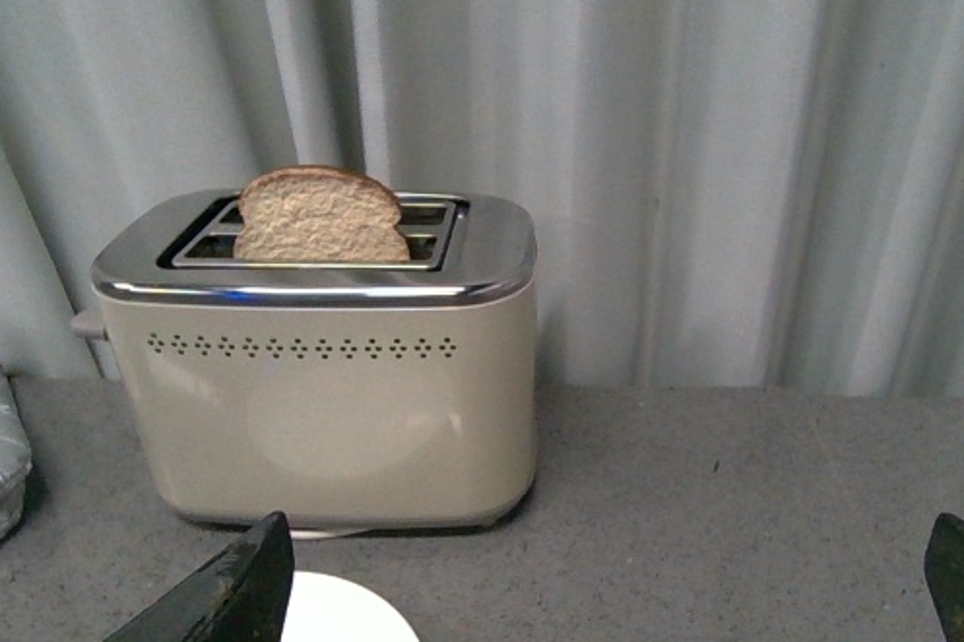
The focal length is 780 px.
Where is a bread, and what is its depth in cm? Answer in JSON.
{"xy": [307, 214], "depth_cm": 44.2}
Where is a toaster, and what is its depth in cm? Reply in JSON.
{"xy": [346, 398], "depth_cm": 43.5}
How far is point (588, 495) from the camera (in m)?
0.538
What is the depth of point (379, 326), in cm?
41.1
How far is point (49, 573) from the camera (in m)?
0.476
